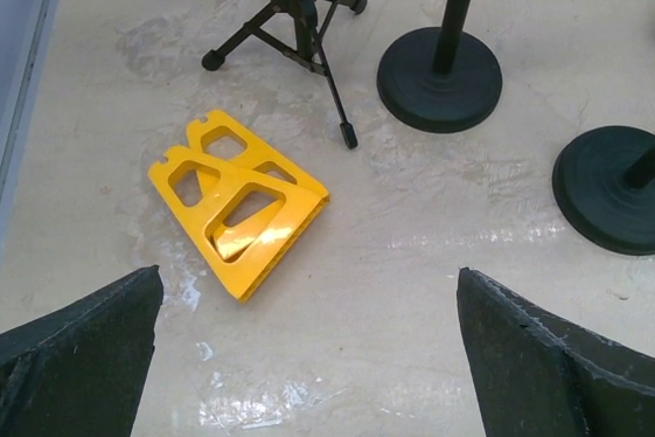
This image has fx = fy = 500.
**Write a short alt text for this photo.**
A yellow plastic piece with cutouts lies on a scuffed, pale floor near a black tripod and two round black bases.

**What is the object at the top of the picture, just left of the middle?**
The legs of a black tripod stand

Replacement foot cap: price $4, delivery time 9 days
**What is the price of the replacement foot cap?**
$4

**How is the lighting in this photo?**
The scene is evenly lit, with some shiny reflections on the floor.

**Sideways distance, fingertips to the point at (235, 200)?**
About 67 mm to the left.

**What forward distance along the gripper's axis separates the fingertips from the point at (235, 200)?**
169 mm or so.

